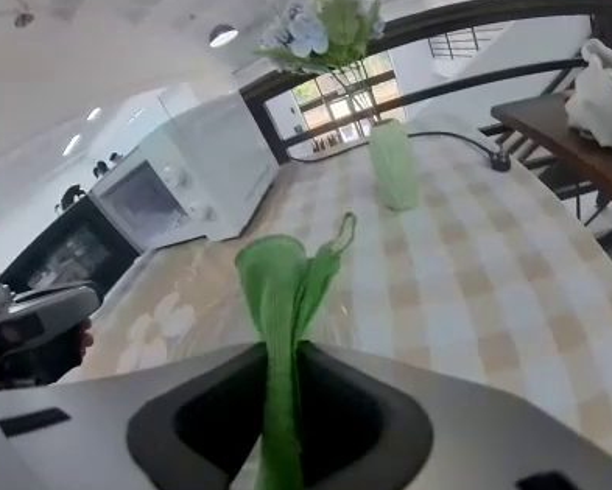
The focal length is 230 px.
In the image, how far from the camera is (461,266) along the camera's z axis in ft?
0.748

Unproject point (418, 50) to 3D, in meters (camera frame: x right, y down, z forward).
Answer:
(2.948, -4.815, 4.573)

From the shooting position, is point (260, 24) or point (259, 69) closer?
point (260, 24)

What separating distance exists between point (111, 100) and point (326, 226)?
3.948 m

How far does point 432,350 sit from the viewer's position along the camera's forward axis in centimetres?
18.4

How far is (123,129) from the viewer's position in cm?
339.2

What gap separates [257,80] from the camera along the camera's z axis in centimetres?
63.4

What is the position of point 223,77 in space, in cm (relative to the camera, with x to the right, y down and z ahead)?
(-188.8, -396.1, 453.1)

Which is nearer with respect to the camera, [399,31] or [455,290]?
[455,290]

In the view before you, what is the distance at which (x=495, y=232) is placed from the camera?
0.773 ft

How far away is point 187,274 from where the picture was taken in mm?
445

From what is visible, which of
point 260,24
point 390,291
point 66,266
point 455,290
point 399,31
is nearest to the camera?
point 455,290

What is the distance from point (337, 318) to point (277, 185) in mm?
430

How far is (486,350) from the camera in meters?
0.162

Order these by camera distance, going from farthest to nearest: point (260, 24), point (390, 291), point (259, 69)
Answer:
point (259, 69), point (260, 24), point (390, 291)

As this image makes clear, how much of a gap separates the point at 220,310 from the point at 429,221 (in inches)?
12.39

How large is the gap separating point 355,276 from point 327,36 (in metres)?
0.269

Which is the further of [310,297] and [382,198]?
[382,198]

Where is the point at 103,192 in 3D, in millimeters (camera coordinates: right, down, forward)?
(-528, -133, 477)

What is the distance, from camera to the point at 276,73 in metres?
0.614

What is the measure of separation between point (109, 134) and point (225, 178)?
4833 millimetres

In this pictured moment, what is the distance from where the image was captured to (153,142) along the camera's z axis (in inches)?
12.72
